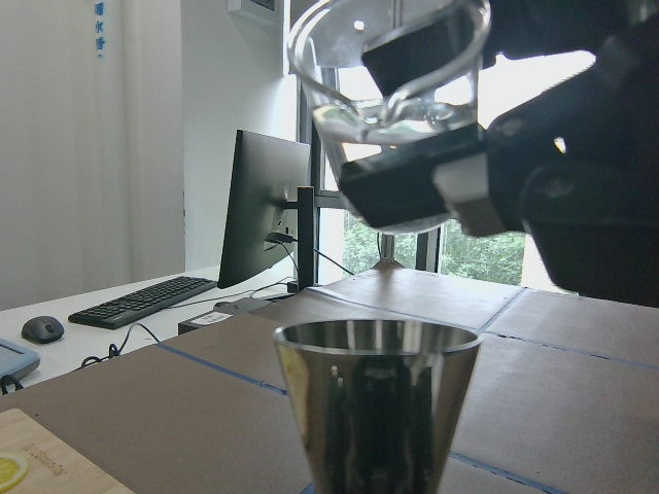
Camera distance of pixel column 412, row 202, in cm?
about 15.1 centimetres
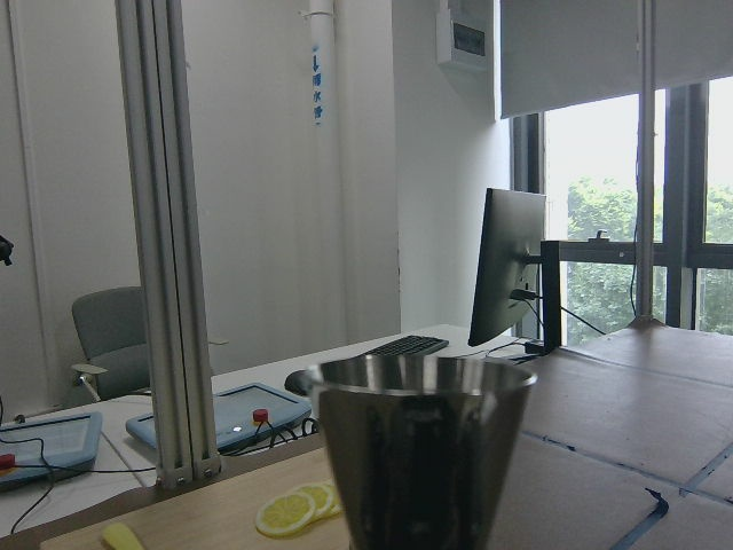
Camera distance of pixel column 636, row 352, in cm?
about 110.4 centimetres
